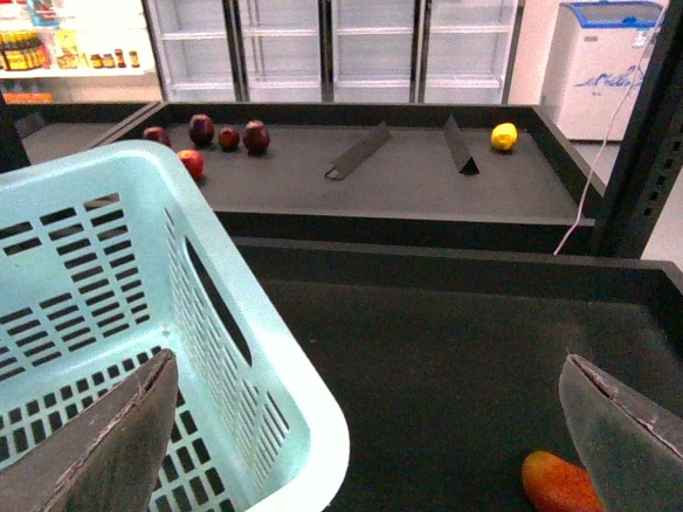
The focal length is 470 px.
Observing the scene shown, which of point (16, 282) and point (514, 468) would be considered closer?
point (16, 282)

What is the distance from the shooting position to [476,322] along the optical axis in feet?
2.373

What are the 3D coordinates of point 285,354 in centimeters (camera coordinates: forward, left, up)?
(23.1, 2.8, -4.9)

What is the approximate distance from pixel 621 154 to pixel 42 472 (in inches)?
32.76

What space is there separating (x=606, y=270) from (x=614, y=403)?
74.6 centimetres

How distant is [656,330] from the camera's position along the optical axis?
2.321ft

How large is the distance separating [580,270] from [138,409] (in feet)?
2.551

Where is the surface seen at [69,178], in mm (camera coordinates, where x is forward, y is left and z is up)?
(324, 193, 55)

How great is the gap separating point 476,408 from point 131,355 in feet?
1.347

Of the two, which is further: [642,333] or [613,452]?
[642,333]

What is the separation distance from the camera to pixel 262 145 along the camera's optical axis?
129.7 cm

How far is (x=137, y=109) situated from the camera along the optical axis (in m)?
1.532

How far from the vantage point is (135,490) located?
8.1cm

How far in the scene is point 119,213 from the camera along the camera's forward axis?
1.209 feet

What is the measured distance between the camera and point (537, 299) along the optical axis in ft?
2.525

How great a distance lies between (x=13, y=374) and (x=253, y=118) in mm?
1247

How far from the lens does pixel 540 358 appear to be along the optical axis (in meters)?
0.659

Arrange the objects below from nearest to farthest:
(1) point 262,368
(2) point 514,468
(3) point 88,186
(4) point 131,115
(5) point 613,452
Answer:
(5) point 613,452
(1) point 262,368
(3) point 88,186
(2) point 514,468
(4) point 131,115

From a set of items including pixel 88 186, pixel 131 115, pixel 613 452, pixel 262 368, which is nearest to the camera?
pixel 613 452

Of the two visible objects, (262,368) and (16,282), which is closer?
(262,368)

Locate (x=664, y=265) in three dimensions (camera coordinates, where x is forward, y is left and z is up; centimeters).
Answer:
(73.0, -50.3, -1.6)

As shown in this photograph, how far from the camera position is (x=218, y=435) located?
15.28 inches

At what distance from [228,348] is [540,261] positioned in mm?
591
